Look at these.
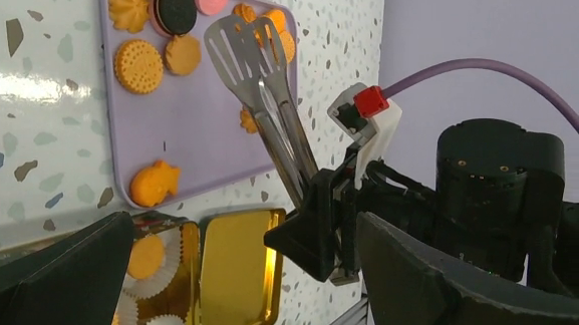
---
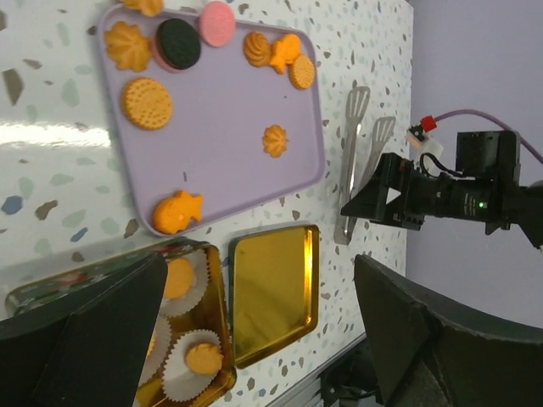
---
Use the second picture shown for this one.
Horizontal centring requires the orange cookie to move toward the right.
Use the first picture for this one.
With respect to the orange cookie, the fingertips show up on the right side of the frame.
